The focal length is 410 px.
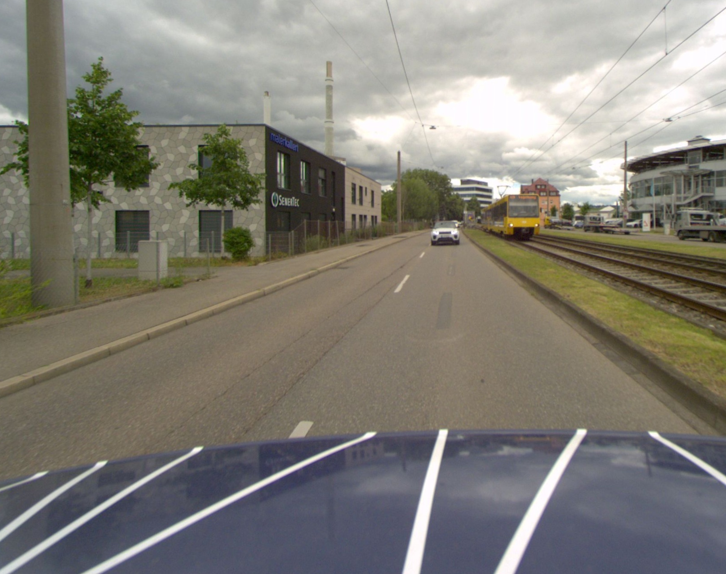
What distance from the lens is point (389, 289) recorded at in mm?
10646

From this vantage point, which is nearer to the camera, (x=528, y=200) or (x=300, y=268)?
(x=300, y=268)

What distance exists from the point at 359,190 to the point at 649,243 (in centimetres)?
3333

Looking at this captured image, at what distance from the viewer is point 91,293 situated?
11.3m

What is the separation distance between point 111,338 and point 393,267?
9832 mm

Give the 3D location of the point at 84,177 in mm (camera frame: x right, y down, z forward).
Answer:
(-6010, -2529, 10248)

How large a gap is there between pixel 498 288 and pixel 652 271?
5.11 meters

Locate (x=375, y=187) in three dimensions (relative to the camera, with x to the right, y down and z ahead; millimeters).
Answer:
(2026, -13827, 56229)

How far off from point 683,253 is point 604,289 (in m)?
10.8

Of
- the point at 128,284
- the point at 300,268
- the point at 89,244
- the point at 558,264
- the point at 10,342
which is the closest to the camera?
the point at 10,342

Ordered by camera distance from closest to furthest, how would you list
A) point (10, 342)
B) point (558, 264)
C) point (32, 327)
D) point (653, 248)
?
1. point (10, 342)
2. point (32, 327)
3. point (558, 264)
4. point (653, 248)

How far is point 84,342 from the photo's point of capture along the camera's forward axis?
6.76m

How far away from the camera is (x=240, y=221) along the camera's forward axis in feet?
83.7

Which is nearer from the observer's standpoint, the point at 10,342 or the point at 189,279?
the point at 10,342

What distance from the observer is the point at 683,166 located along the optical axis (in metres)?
49.5

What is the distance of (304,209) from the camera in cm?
3075

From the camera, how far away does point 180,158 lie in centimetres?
2565

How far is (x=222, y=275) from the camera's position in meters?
14.0

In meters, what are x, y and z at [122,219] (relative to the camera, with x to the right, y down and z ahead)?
(-13.73, -4.21, 27.15)

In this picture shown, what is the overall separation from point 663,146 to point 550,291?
6801 centimetres

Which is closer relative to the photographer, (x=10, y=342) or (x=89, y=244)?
(x=10, y=342)

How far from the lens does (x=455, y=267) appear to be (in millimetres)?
14535

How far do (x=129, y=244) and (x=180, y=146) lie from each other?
8100 millimetres
